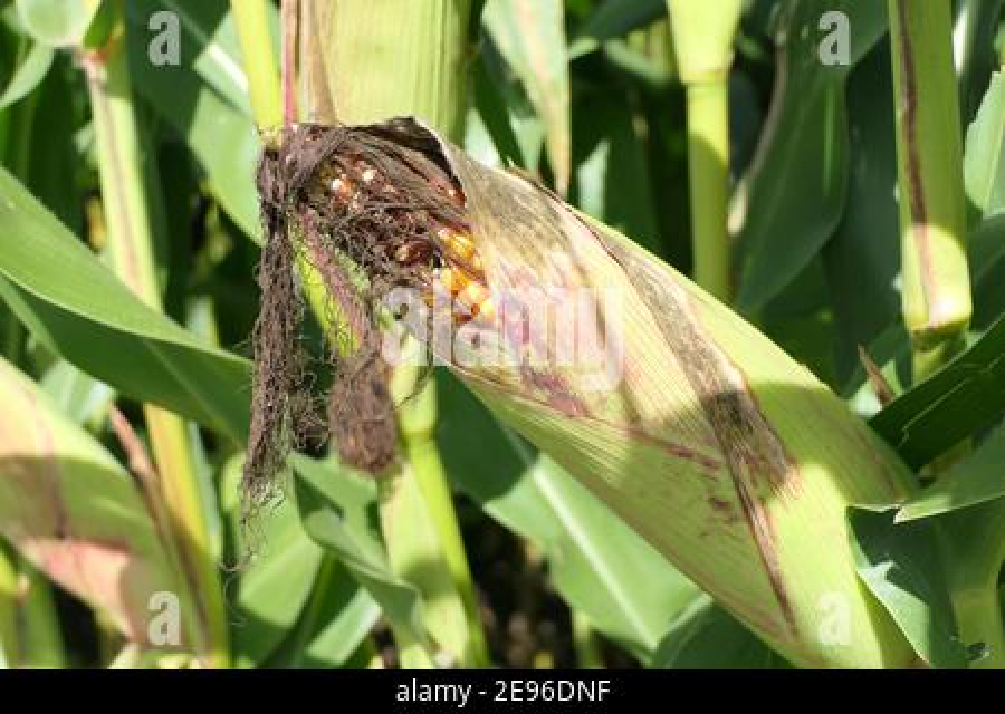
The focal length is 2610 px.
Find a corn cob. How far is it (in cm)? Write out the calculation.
Pixel: (664, 407)
Endpoints: (320, 130), (914, 657)
Size in the image = √((914 - 320)² + (657 - 130)²) = 794 px
Actual size ≈ 19.0 cm
Depth = focal length · actual size / size in the image = 2610 · 19.0 / 794 = 62.5 cm
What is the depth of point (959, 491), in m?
0.622
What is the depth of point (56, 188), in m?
0.850
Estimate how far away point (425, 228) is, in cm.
60.0
